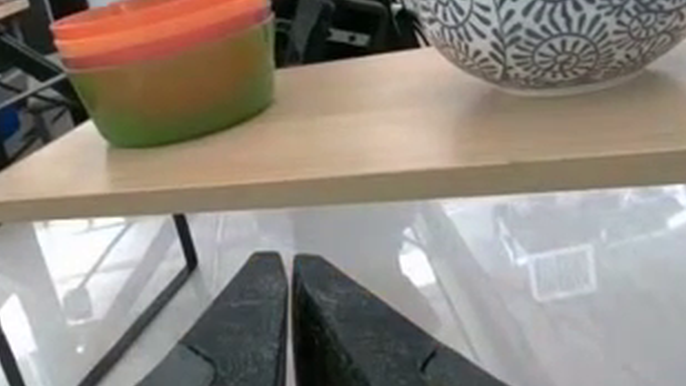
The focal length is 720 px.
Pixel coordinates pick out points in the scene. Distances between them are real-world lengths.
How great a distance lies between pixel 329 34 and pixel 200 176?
1.044 ft

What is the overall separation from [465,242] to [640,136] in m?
0.288

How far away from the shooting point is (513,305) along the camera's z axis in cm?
46.0

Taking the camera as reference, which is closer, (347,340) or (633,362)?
(347,340)

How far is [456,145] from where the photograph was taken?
28.4 centimetres

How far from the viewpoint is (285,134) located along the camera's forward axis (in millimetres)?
344

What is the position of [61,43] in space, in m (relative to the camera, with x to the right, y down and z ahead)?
(-0.147, -0.078, 0.353)

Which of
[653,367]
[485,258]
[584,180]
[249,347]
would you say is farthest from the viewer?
[485,258]

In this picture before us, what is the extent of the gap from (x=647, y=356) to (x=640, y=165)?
187 millimetres

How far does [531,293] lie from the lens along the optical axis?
1.541ft

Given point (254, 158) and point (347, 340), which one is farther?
point (254, 158)

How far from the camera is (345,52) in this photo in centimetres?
60.4

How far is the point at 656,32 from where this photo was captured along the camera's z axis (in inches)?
11.85

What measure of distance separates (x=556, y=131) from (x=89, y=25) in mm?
223

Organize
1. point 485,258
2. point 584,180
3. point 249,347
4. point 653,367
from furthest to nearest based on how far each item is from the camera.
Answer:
point 485,258 → point 653,367 → point 584,180 → point 249,347

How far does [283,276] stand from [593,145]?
18.7cm

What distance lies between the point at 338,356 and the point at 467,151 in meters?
0.209

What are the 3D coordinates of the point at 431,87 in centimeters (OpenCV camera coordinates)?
(4.2, -5.3, 36.7)

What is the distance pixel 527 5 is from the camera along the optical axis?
28.9 centimetres

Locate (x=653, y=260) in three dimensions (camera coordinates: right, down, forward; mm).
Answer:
(189, 41, 481)

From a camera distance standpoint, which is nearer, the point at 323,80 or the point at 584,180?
the point at 584,180

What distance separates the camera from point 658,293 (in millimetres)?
448

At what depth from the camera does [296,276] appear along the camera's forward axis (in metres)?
0.095
